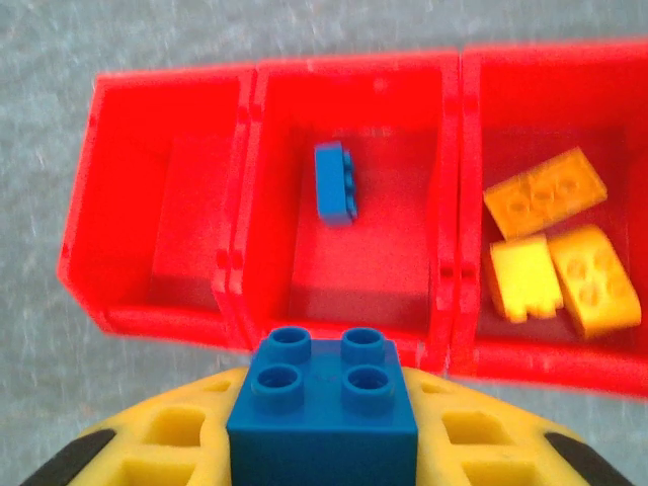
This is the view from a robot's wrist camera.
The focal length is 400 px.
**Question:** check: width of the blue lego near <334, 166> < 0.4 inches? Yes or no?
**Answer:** no

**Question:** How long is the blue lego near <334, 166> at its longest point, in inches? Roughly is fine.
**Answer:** I'd put the blue lego near <334, 166> at 2 inches.

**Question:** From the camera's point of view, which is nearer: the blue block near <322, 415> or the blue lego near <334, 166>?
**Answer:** Closer: the blue block

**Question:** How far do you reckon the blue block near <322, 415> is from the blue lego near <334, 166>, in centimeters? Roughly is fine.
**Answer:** ~22 centimeters

